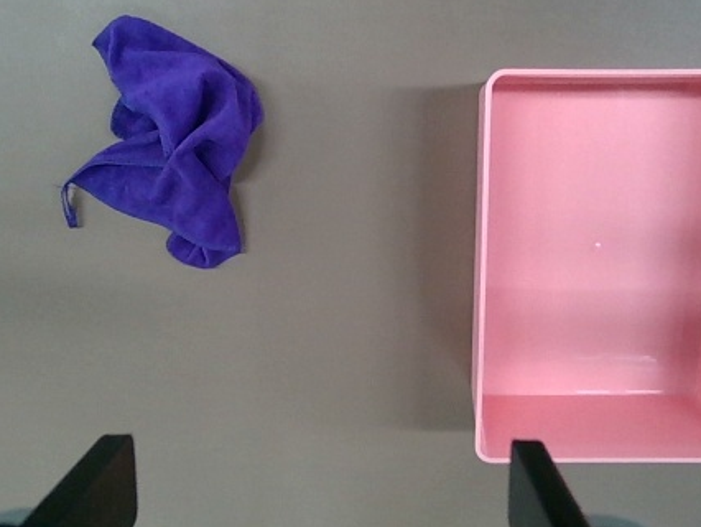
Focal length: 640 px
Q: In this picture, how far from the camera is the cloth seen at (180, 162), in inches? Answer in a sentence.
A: The picture puts the cloth seen at (180, 162) at a depth of 21.3 in.
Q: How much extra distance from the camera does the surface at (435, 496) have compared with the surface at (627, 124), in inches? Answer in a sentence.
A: The depth gap between the surface at (627, 124) and the farther surface at (435, 496) is 4.7 in.
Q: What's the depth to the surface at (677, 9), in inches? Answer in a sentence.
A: The depth of the surface at (677, 9) is 20.6 in.
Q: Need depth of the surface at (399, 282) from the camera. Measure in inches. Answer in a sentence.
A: The picture puts the surface at (399, 282) at a depth of 23.9 in.
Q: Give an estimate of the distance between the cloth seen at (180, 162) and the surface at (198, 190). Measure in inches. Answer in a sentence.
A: distance from the cloth seen at (180, 162) to the surface at (198, 190) is roughly 1.2 in
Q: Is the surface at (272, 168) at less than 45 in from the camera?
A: Yes
